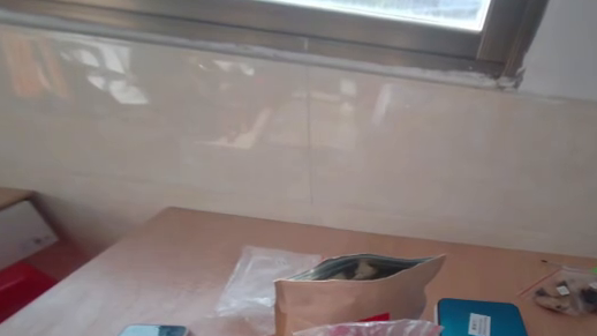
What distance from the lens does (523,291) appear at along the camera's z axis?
502 mm

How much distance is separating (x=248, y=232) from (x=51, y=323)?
1.079 ft

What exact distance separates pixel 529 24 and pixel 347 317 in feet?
1.770

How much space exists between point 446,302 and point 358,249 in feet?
0.747

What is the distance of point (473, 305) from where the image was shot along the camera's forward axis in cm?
46.7

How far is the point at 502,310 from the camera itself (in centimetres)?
44.7

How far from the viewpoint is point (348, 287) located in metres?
0.305

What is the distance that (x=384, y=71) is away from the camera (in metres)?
0.604

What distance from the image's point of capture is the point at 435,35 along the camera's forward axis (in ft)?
1.852

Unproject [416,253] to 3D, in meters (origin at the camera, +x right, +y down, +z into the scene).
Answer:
(0.220, 0.210, 0.670)

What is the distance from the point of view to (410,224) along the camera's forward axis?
0.715 m

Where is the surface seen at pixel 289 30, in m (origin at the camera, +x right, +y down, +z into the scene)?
(0.000, -0.236, 0.624)

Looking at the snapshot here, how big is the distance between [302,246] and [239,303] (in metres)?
0.225

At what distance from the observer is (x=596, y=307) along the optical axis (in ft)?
1.438

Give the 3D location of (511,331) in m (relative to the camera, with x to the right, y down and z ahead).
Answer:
(0.284, 0.288, 0.402)

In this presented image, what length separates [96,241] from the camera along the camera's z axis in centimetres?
96.3
